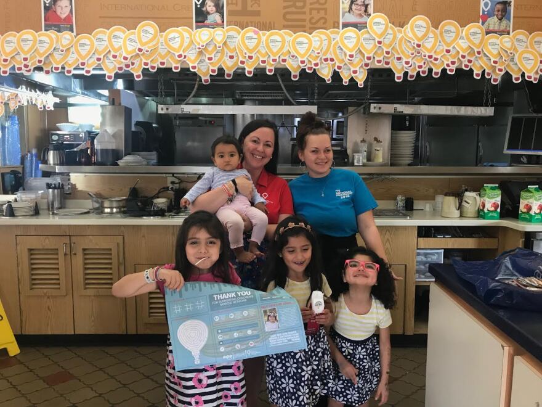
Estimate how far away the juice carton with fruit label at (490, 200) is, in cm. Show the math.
Edge pixels: (491, 184), (489, 219)
True size ≈ 27.3 cm
Size in the image = √((491 − 489)² + (219 − 184)²) = 35 px
Focal length ≈ 430 px
Distance = focal length × true size ÷ size in the image = 430 × 27.3 ÷ 35 = 335.4 cm
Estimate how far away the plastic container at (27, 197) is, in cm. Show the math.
Edge pixels: (16, 196), (41, 196)
True size ≈ 20.3 cm
Size in the image = 41 − 16 = 25 px
Distance = focal length × true size ÷ size in the image = 430 × 20.3 ÷ 25 = 349.2 cm
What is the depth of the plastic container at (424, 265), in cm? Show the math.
Edge pixels: (429, 248), (429, 281)
True size ≈ 24.7 cm
Size in the image = 281 − 248 = 33 px
Distance = focal length × true size ÷ size in the image = 430 × 24.7 ÷ 33 = 321.8 cm
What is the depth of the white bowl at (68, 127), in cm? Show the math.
Edge pixels: (56, 126), (78, 126)
True size ≈ 30.1 cm
Size in the image = 78 − 56 = 22 px
Distance = focal length × true size ÷ size in the image = 430 × 30.1 ÷ 22 = 588.3 cm
